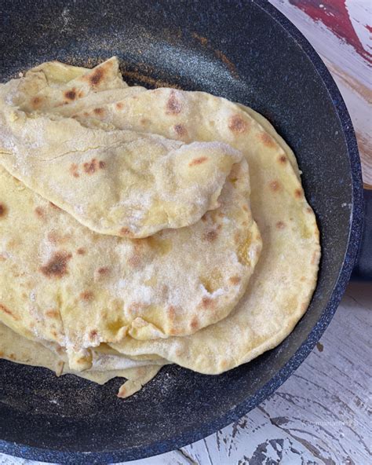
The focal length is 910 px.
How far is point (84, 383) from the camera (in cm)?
53.0
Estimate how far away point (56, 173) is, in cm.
47.7
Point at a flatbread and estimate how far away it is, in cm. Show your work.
Location: (270, 214)
Opposite edges: (204, 93), (265, 348)
Size in pixels = sqrt((265 - 204)^2 + (348 - 93)^2) = 262 px
Physical size: about 14.5 cm
Distance from the camera = focal length * physical size / size in pixels = 910 * 14.5 / 262 = 50.4 cm
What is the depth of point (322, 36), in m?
0.568
